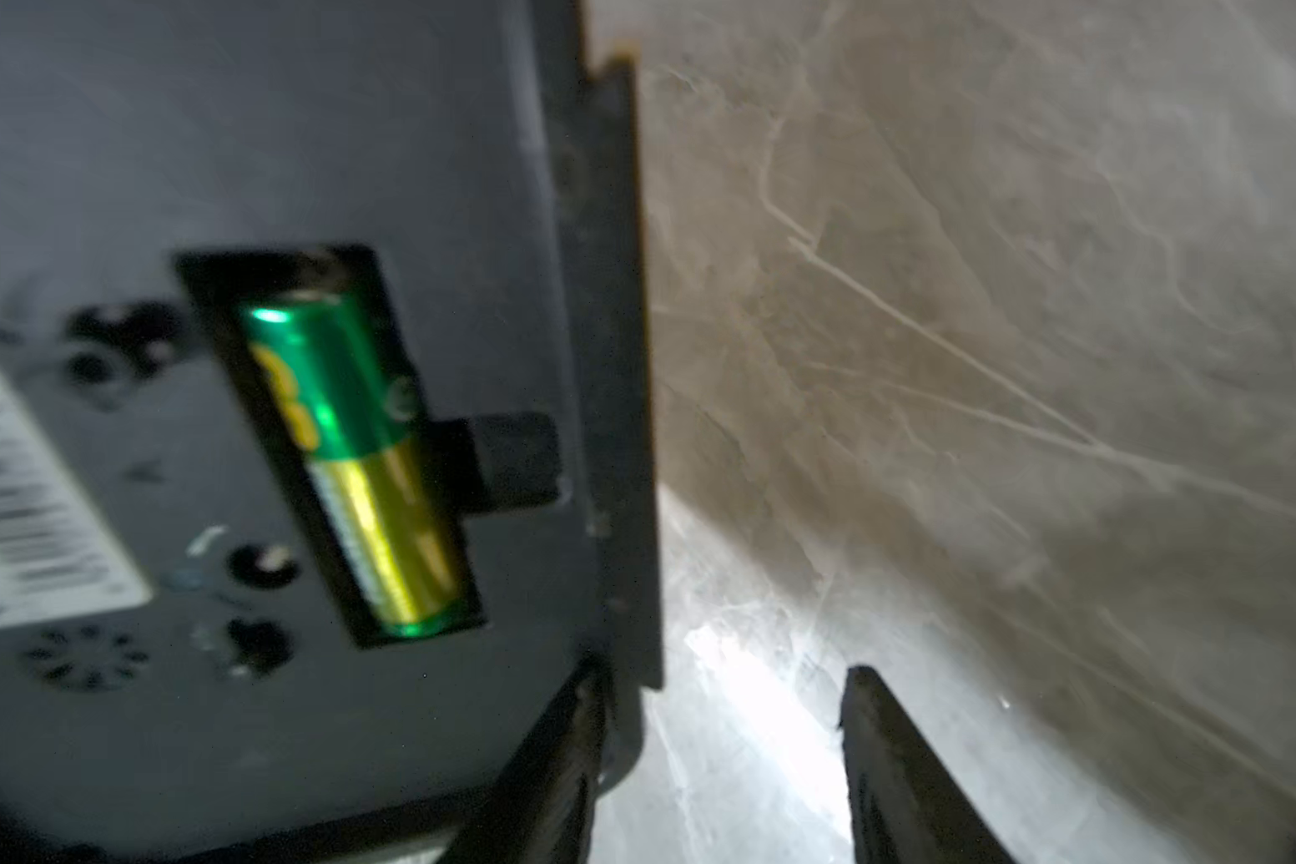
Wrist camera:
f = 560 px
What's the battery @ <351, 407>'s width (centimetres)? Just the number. 1.3
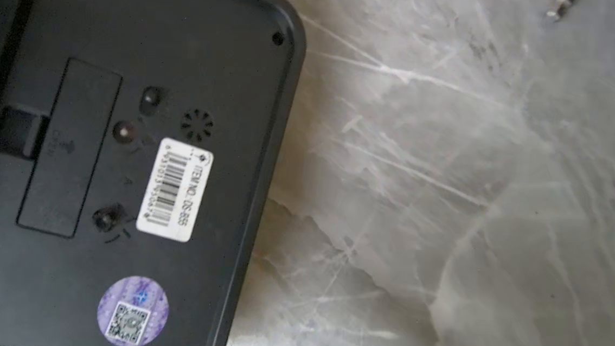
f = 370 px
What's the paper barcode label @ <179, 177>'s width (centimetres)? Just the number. 2.0
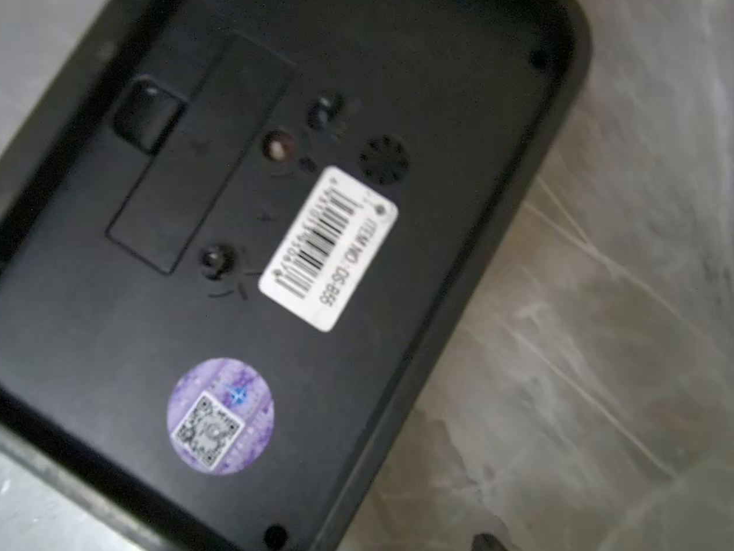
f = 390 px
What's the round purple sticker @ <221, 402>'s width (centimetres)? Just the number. 2.4
